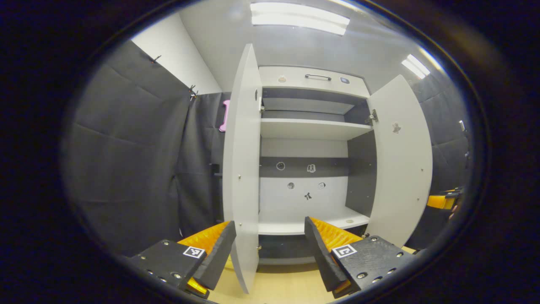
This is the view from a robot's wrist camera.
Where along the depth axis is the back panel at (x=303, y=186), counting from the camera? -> 56.5 cm
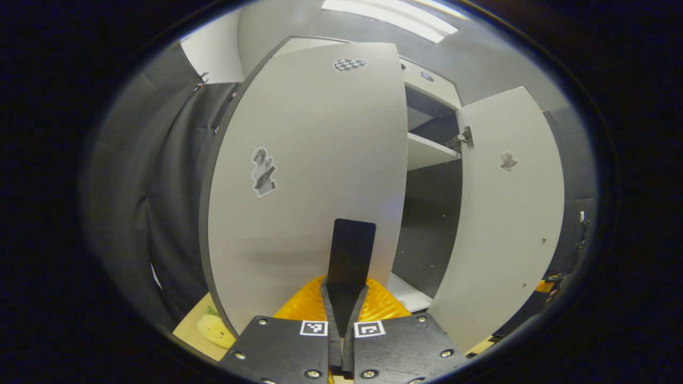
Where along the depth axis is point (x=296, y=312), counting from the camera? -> 8.0 cm
